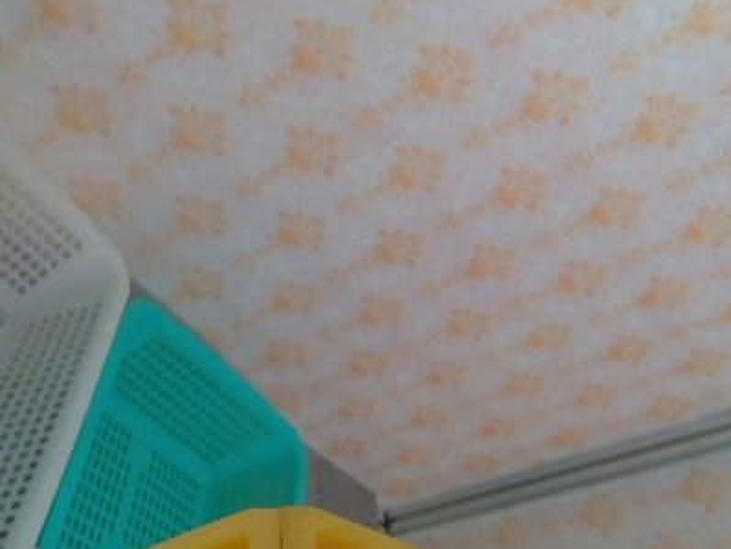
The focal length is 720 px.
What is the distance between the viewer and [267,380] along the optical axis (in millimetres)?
847

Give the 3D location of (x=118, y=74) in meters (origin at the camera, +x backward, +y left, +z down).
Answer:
(-0.537, 0.190, -0.155)

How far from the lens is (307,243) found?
686mm

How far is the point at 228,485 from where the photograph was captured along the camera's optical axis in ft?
2.408

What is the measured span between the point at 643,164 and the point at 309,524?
2.026 ft

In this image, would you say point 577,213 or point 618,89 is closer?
point 618,89

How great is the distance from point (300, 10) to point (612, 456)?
730mm

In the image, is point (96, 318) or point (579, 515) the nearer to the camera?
point (96, 318)

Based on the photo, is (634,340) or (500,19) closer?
(500,19)

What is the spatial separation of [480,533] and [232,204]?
0.651 m

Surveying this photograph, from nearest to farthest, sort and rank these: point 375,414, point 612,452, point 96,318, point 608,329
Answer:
point 96,318
point 608,329
point 375,414
point 612,452

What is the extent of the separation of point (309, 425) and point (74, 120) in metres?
0.507

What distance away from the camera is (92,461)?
0.620 meters

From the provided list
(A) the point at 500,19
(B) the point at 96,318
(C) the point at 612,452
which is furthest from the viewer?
(C) the point at 612,452

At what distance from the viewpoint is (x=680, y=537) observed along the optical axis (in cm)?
91.3

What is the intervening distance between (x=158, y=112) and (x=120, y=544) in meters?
0.374

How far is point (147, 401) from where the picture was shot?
680mm

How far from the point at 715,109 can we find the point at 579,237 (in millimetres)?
157

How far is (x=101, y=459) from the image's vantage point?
24.77 inches

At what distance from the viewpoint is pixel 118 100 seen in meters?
0.553

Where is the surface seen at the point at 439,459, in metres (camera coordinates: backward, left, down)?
(-1.006, -0.098, 0.253)

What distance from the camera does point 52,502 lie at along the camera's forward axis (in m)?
0.454

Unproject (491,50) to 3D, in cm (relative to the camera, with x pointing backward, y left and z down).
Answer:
(-55.0, -9.1, -16.6)
